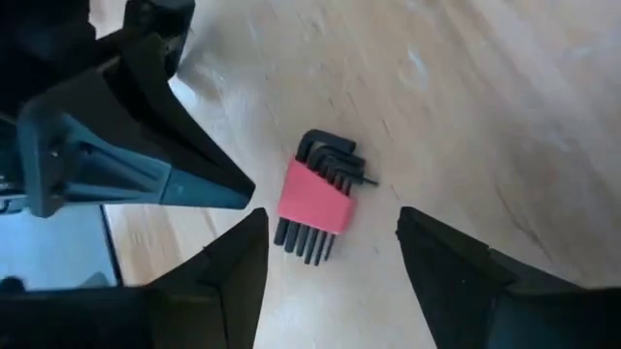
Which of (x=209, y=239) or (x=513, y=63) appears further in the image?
(x=209, y=239)

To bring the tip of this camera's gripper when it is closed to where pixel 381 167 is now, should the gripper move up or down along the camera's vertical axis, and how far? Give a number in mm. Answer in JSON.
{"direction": "up", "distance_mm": 21}

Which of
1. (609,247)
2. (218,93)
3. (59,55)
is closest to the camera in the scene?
(609,247)

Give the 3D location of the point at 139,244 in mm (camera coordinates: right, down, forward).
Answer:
(-135, 56, 248)

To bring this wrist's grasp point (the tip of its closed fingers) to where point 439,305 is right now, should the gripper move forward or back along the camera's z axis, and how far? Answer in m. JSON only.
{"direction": "back", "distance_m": 0.029}

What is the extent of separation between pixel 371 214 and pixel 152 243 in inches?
7.17

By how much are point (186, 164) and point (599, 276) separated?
138mm

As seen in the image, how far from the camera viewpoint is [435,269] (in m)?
0.081

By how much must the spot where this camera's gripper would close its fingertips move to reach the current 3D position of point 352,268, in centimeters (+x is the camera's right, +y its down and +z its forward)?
(0.8, 2.2, 2.5)

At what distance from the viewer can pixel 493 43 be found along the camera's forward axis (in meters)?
0.101

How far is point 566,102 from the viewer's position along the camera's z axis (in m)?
0.090

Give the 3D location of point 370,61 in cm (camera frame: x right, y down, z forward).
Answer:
(2.5, -4.5, 12.6)

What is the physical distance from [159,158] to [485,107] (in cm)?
11.6

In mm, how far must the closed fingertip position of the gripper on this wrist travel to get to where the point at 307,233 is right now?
40

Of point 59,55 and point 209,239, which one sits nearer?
point 59,55

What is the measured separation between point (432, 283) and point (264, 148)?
106 millimetres

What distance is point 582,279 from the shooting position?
0.294 feet

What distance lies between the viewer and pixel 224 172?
0.134m

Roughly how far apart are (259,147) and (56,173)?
8.5cm

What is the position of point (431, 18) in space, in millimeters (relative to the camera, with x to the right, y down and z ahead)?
(44, -55, 111)

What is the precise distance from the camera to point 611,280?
8.6 centimetres

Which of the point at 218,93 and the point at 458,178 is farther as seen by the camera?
the point at 218,93

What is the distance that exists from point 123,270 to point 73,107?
0.694 feet

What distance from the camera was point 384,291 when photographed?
0.126 metres

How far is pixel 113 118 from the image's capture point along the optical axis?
10.9 cm

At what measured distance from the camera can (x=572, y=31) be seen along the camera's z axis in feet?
0.292

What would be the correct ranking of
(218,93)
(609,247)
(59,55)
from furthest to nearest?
(218,93) > (59,55) > (609,247)
